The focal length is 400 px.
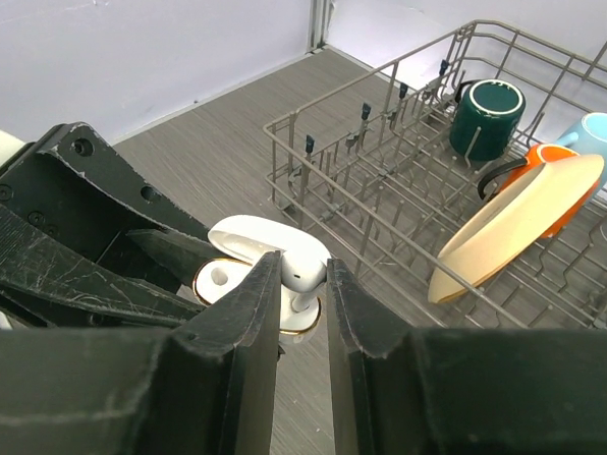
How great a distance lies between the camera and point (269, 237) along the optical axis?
0.15 metres

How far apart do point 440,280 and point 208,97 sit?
0.60 metres

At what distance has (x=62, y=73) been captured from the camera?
568mm

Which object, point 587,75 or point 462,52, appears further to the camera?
point 462,52

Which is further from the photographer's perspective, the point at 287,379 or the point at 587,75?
the point at 587,75

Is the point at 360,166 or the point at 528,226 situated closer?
the point at 528,226

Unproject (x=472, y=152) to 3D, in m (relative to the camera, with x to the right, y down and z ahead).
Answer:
(0.242, -0.108, 0.566)

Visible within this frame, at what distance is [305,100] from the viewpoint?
2.318ft

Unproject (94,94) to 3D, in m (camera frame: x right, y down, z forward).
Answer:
(-0.326, -0.208, 0.619)

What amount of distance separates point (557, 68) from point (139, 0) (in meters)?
0.62

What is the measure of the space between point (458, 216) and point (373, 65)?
45.0 cm

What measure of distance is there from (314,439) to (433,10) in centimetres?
68.0

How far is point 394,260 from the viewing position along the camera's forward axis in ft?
1.51

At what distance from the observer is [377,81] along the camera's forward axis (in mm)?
754

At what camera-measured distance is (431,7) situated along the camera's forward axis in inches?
26.52

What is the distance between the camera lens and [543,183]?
0.31 m

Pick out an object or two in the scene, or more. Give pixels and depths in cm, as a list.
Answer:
- case (215, 280): 16.7 cm

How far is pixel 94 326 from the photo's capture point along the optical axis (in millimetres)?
174
